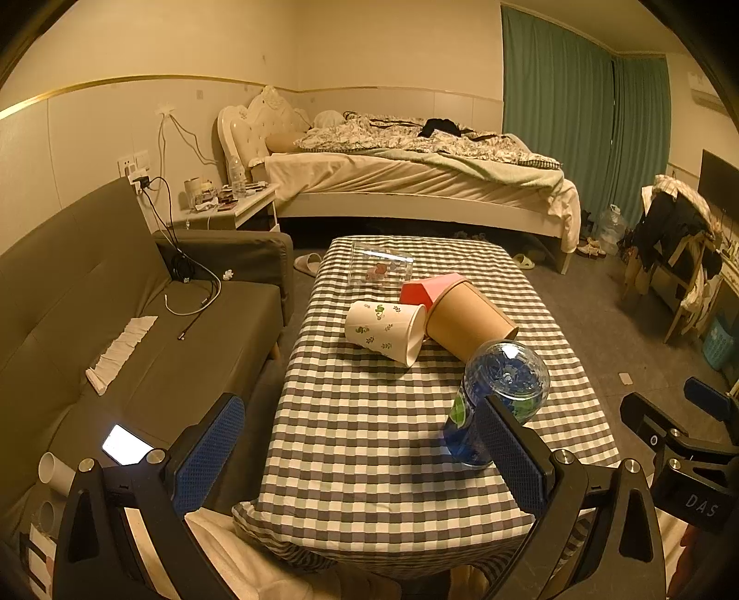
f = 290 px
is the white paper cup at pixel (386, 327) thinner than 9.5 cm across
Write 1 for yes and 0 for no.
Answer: 1
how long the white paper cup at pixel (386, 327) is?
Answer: I'd put the white paper cup at pixel (386, 327) at 9.5 cm.
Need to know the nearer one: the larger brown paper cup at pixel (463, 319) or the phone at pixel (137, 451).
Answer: The larger brown paper cup is nearer the lens.
